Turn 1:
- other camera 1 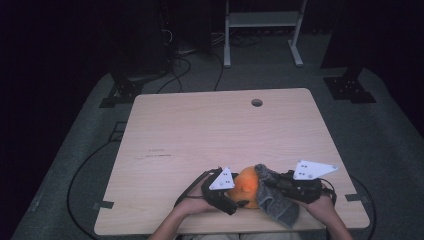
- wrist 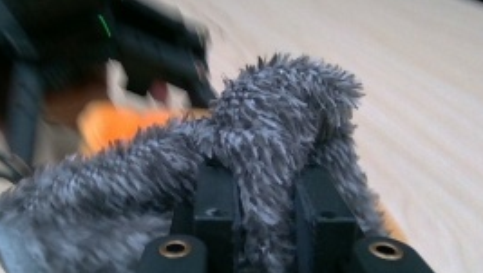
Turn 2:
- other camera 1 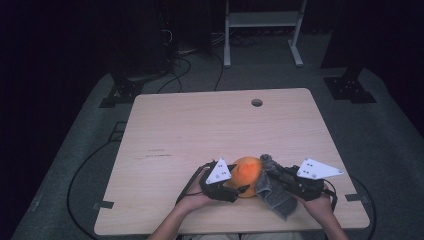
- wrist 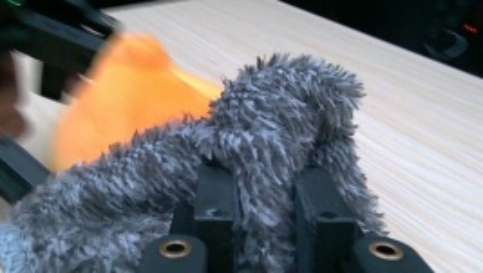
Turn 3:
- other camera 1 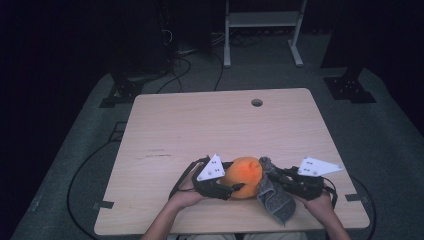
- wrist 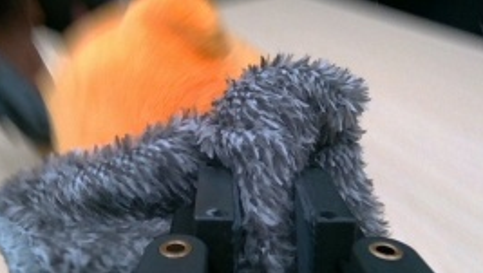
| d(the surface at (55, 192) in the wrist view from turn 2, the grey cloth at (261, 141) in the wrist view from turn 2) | 0.05 m |
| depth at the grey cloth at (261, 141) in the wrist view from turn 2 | 0.09 m |
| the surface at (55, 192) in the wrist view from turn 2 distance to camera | 0.10 m |
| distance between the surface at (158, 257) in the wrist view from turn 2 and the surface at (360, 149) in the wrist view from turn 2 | 0.30 m |
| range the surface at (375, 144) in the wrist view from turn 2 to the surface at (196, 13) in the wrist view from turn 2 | 0.38 m |
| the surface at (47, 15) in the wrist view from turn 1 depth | 0.17 m |
